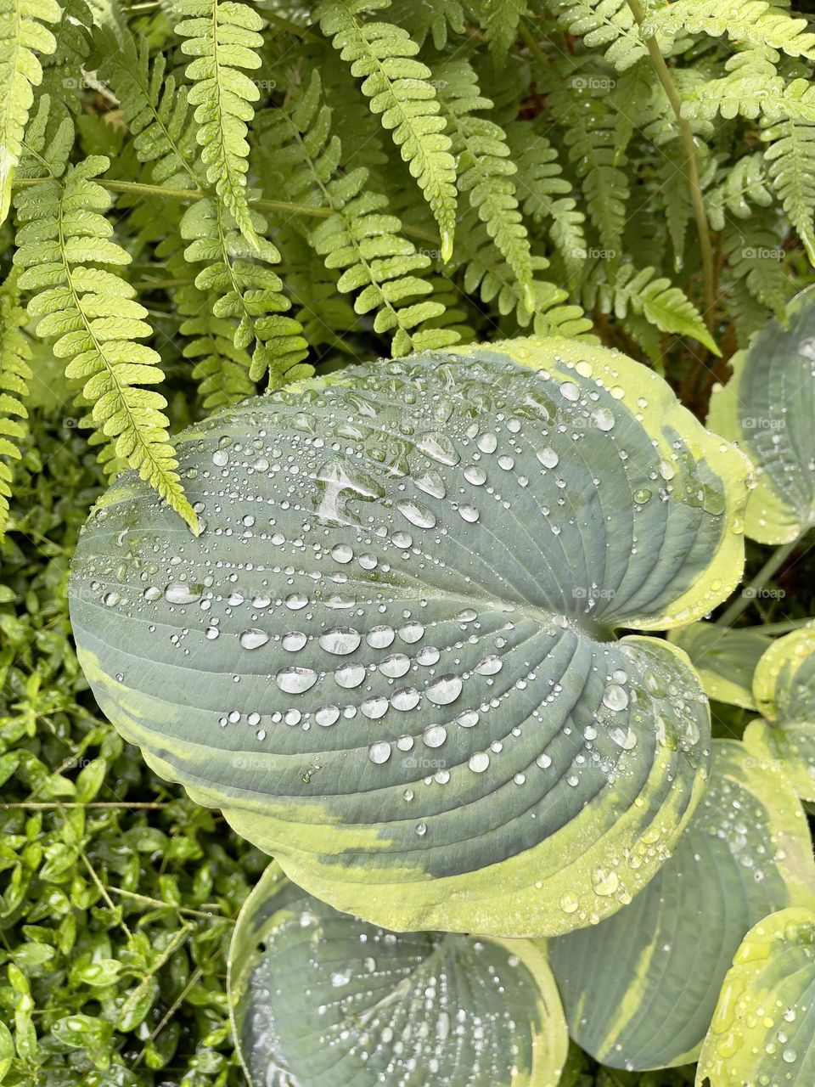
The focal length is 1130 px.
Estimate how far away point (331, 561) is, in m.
0.356
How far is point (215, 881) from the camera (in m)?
0.492
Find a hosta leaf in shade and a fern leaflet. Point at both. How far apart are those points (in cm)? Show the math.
Hosta leaf in shade: at (429, 628), depth ≈ 35.8 cm
Fern leaflet: at (96, 318), depth ≈ 38.1 cm
Offset in the image plane ≈ 15.2 cm
Depth offset = 38.1 - 35.8 = 2.3 cm
Total distance = sqrt(offset in the image plane^2 + depth offset^2) = sqrt(15.2^2 + 2.3^2) = 15.4 cm
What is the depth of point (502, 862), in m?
0.347
